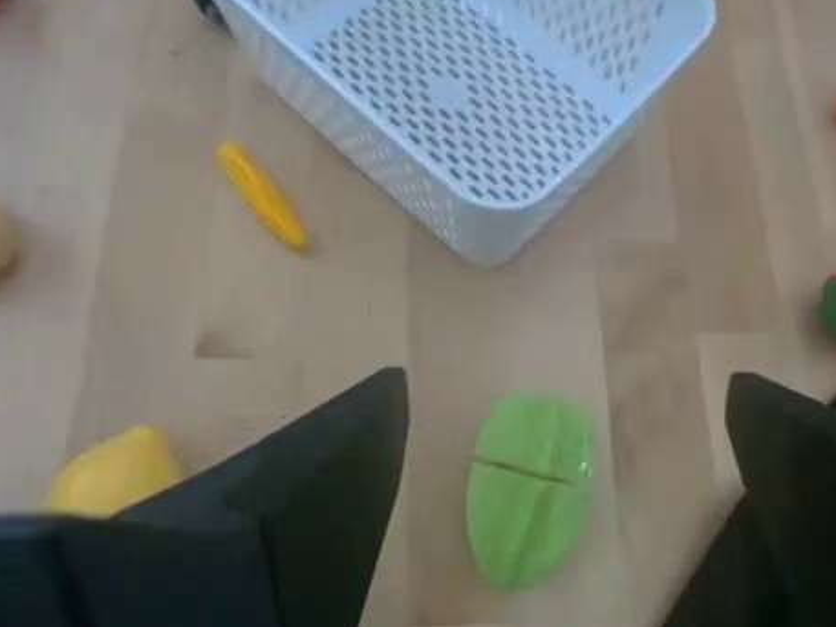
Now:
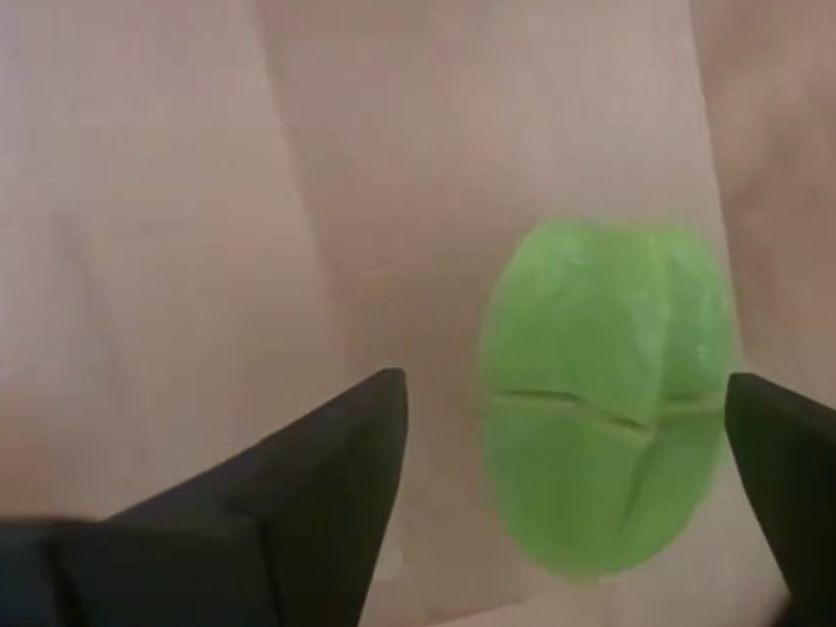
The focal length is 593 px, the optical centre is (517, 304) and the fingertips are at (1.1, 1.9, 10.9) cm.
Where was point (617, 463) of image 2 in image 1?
[527, 497]
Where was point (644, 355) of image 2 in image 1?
[543, 446]
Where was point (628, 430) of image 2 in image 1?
[532, 478]
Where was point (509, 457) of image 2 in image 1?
[475, 496]
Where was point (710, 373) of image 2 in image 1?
[586, 476]
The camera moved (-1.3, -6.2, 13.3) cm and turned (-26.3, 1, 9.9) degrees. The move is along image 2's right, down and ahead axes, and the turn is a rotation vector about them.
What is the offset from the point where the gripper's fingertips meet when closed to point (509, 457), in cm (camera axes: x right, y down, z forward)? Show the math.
Same point in image 1: (475, 496)
Lens distortion: small
Corrected for the turn = (475, 496) rotated by (26.3, -1, -9.9) degrees = (475, 223)
Parallax in y = 223 - 457 = -234 px
Pixels from centre = 223 - 304 = -81 px
Depth = (focal length * move down - pixels from centre * move ahead) / parallax = (593 * (-6.2) - (-81) * 13.3) / (-234) = (-3676.6 - (-1077.3)) / (-234) = -2599.3 / (-234) = 11.1 cm
Right of the camera = (x - centre x) * depth / focal length = (509 - 517) * 11.1 / 593 = -0.1 cm
Down from the camera = (y - centre y) * depth / focal length = (457 - 304) * 11.1 / 593 = 2.9 cm
From the fingertips = (right, down, depth) - fingertips = (-0.1, 2.9, 11.1) - (1.1, 1.9, 10.9) = (-1.2, 1.0, 0.2) cm
Between the fingers? maybe
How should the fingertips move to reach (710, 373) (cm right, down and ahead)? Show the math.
Same point in image 1: (586, 476)
Lens distortion: small
Corrected for the turn = (586, 476) rotated by (26.3, -1, -9.9) degrees = (578, 186)
Parallax in y = 186 - 373 = -187 px
Pixels from centre = 186 - 304 = -118 px
Depth = (focal length * move down - pixels from centre * move ahead) / parallax = (593 * (-6.2) - (-118) * 13.3) / (-187) = (-3676.6 - (-1569.4)) / (-187) = -2107.2 / (-187) = 11.3 cm
Right of the camera = (x - centre x) * depth / focal length = (710 - 517) * 11.3 / 593 = 3.7 cm
Down from the camera = (y - centre y) * depth / focal length = (373 - 304) * 11.3 / 593 = 1.3 cm
From the fingertips = (right, down, depth) - fingertips = (3.7, 1.3, 11.3) - (1.1, 1.9, 10.9) = (2.6, -0.6, 0.4) cm
Between the fingers? maybe
